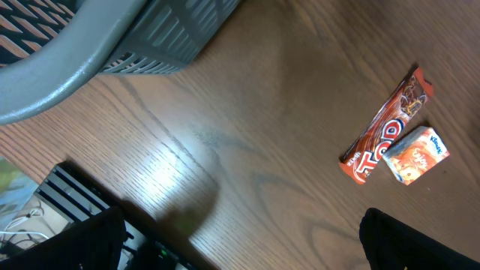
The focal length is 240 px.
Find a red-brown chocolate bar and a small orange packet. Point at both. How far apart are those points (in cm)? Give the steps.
Red-brown chocolate bar: at (386, 127), depth ≈ 34.2 cm
Small orange packet: at (419, 154), depth ≈ 33.3 cm
Offset across the image ≈ 5.6 cm
Depth offset = 34.2 - 33.3 = 0.9 cm
Straight-line distance = √(offset across the image² + depth offset²) = √(5.6² + 0.9²) = 5.7 cm
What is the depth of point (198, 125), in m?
0.36
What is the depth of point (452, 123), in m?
0.36
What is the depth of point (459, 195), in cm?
37.5
